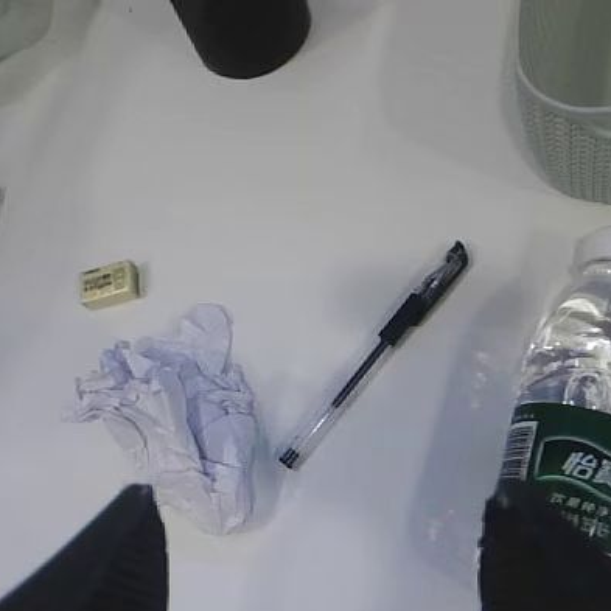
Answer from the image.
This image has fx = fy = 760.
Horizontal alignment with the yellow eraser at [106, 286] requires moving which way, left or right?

left

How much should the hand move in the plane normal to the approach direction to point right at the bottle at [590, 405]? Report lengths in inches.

4.5in right, 3.1in down

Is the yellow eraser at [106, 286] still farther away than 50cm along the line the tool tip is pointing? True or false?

false

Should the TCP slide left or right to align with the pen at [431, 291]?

right

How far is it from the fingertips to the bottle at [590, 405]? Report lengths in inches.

8.6in

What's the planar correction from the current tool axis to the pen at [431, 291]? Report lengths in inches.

2.6in right, 2.6in down

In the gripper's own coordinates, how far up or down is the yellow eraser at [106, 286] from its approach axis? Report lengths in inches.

3.2in down

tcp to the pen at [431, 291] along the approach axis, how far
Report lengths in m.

0.275m

